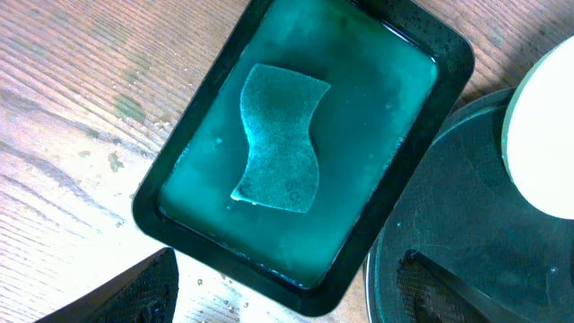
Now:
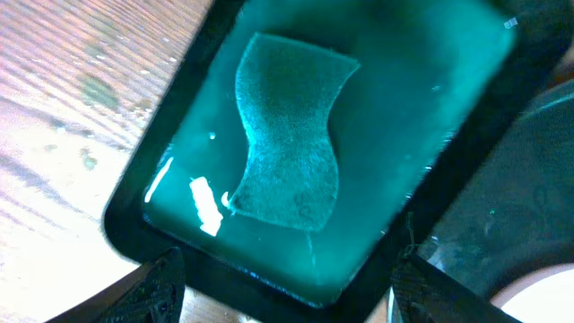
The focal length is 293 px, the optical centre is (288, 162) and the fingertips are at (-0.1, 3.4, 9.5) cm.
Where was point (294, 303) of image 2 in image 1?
[286, 283]
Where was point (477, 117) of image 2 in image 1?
[418, 125]
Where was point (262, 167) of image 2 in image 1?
[260, 162]
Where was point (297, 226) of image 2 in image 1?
[288, 209]
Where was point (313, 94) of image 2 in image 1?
[298, 106]
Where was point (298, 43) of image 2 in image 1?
[286, 70]
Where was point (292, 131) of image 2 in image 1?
[283, 133]
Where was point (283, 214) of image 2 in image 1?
[277, 198]
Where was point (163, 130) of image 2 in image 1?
[182, 135]
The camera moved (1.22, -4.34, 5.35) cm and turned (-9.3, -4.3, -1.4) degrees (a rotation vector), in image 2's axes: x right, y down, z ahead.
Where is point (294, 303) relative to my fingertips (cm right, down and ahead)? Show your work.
In image 1: (286, 283)
Lens distortion: small
Without the rotation = (286, 283) rotated by (9.3, 4.3, 1.4) degrees = (305, 231)
Disparity in y = 231 - 303 = -72 px
Pixels from centre = 231 - 162 = 69 px
Depth = (focal length * move down - pixels from centre * move ahead) / disparity = (293 * (-4.34) - 69 * 5.35) / (-72) = (-1271.62 - 369.15) / (-72) = -1640.77 / (-72) = 22.8 cm
Right of the camera = (x - centre x) * depth / focal length = (294 - 288) * 22.8 / 293 = 0.5 cm
Down from the camera = (y - centre y) * depth / focal length = (303 - 162) * 22.8 / 293 = 11.0 cm
From the fingertips = (right, down, depth) - fingertips = (0.5, 11.0, 22.8) - (-0.1, 3.4, 9.5) = (0.6, 7.6, 13.3) cm
Is that point where the fingertips would close? no
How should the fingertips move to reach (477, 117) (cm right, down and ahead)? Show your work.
In image 1: (418, 125)
Lens distortion: small
Without the rotation = (418, 125) rotated by (9.3, 4.3, 1.4) degrees = (452, 77)
Disparity in y = 77 - 117 = -40 px
Pixels from centre = 77 - 162 = -85 px
Depth = (focal length * move down - pixels from centre * move ahead) / disparity = (293 * (-4.34) - (-85) * 5.35) / (-40) = (-1271.62 - (-454.75)) / (-40) = -816.87 / (-40) = 20.4 cm
Right of the camera = (x - centre x) * depth / focal length = (477 - 288) * 20.4 / 293 = 13.2 cm
Down from the camera = (y - centre y) * depth / focal length = (117 - 162) * 20.4 / 293 = -3.1 cm
From the fingertips = (right, down, depth) - fingertips = (13.2, -3.1, 20.4) - (-0.1, 3.4, 9.5) = (13.3, -6.5, 10.9) cm
Is that point where the fingertips would close? no
